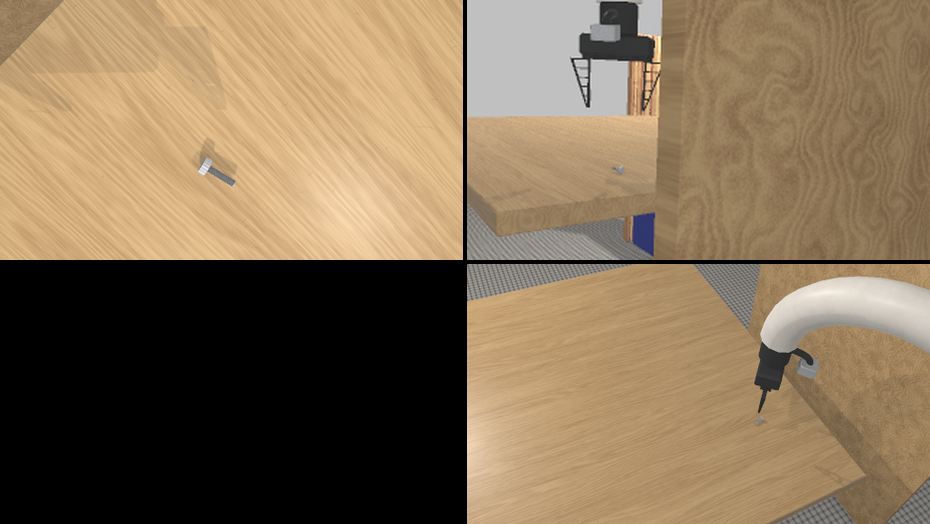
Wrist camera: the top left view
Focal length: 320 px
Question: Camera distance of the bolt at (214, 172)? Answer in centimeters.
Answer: ~21.4 centimeters

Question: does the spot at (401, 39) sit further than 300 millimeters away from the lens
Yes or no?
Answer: No

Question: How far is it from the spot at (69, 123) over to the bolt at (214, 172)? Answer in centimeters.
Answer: ~10.4 centimeters

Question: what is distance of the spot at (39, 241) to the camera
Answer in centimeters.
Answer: ~22.8 centimeters

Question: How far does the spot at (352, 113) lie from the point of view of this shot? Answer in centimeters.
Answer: ~21.7 centimeters

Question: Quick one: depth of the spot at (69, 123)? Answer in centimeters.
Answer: ~21.5 centimeters

